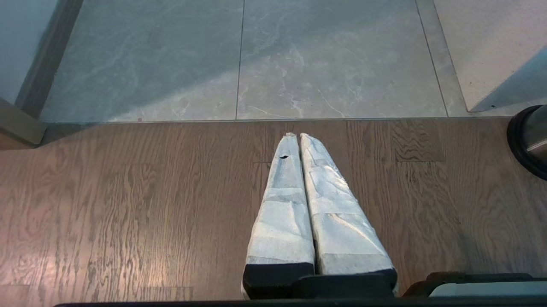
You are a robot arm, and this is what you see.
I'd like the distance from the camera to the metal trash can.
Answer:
It's about 732mm away.
